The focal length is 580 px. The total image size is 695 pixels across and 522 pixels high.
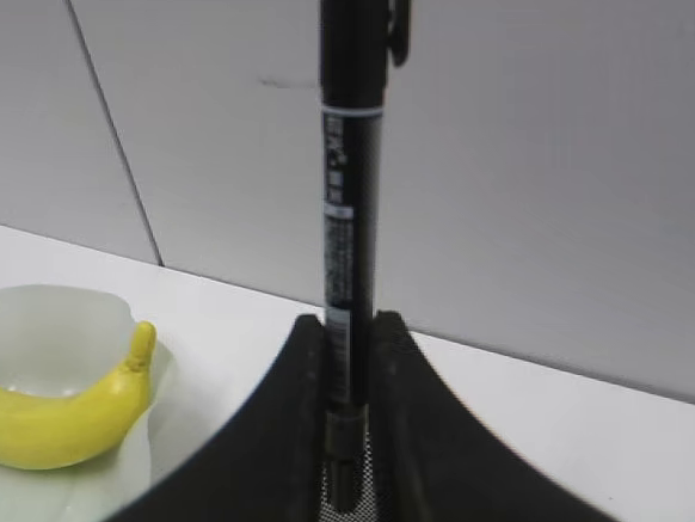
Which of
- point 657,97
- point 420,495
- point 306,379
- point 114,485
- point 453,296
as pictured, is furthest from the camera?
point 453,296

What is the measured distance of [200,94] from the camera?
1.162ft

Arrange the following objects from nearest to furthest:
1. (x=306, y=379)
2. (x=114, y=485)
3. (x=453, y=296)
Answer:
(x=306, y=379)
(x=114, y=485)
(x=453, y=296)

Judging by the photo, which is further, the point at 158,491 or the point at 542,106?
the point at 542,106

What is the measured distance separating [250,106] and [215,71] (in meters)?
0.028

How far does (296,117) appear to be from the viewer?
0.336m

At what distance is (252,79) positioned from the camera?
33.2cm

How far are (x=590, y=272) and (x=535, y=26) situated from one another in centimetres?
13.7

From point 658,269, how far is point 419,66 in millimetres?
161

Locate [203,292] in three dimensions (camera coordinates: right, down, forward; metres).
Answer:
(-0.108, 0.023, 0.443)

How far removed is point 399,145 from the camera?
31.8 centimetres

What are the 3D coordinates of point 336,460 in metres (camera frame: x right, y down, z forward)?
(-0.002, 0.041, 0.123)

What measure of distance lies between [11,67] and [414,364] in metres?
0.420

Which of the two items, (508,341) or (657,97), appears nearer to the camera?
(657,97)

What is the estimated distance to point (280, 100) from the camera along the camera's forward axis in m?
0.333

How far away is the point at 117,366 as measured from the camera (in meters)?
0.318

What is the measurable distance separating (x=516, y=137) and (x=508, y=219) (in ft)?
0.161

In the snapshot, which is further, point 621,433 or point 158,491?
point 621,433

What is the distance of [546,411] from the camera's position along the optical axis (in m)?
0.341

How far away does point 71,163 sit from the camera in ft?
1.450

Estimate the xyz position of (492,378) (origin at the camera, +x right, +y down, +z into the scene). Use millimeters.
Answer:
(89, 72, 362)

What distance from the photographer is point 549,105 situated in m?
0.272

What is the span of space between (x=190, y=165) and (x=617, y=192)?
0.264 meters
